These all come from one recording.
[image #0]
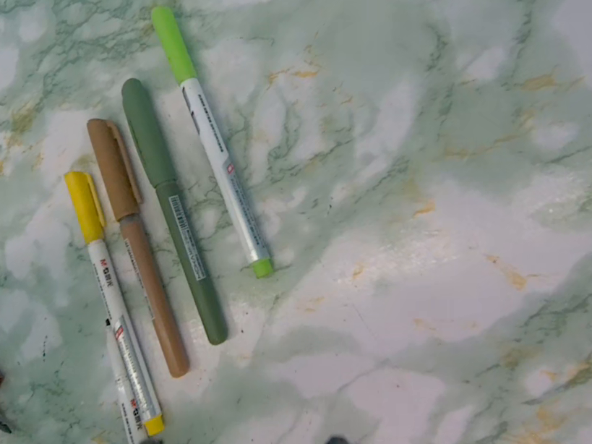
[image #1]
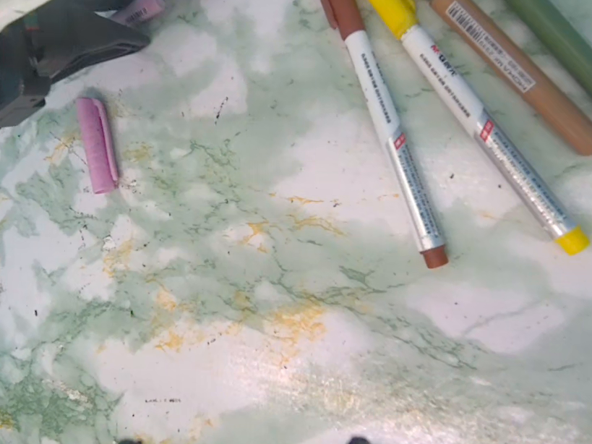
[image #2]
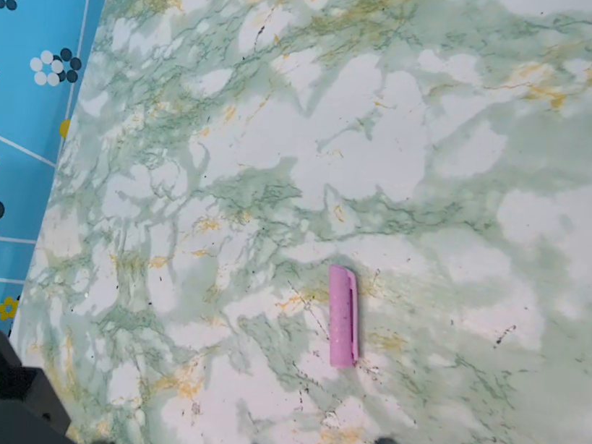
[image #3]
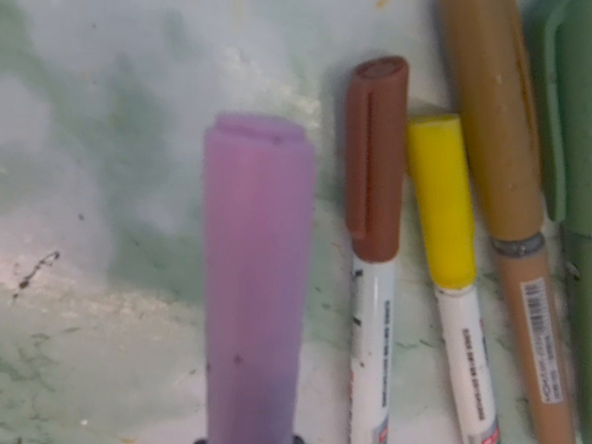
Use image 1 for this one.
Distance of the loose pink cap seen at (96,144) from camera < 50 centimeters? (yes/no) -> Yes.
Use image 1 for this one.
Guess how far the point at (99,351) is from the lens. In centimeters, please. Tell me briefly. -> That's 30.3 centimeters.
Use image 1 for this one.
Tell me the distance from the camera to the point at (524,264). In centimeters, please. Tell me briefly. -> Estimated at 20.3 centimeters.
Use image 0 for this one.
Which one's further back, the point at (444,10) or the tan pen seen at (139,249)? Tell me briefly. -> That would be the tan pen seen at (139,249).
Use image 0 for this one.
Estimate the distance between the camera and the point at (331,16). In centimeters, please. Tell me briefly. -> 22.3 centimeters.
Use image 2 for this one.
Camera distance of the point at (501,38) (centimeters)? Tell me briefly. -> Around 28.3 centimeters.
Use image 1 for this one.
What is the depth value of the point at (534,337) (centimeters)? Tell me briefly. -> That's 20.4 centimeters.
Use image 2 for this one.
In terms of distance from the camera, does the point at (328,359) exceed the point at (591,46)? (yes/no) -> Yes.
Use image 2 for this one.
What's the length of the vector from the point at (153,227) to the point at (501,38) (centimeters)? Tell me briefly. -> About 31.5 centimeters.
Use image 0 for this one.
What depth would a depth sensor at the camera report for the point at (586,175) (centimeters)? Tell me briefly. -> The point at (586,175) sits about 19.4 centimeters away.
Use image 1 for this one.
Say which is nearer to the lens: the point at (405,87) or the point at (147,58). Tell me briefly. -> That's the point at (405,87).
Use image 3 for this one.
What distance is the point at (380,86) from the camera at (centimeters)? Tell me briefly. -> Depth: 9.9 centimeters.
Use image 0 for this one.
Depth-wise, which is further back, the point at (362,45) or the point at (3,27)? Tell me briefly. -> The point at (3,27) is further.
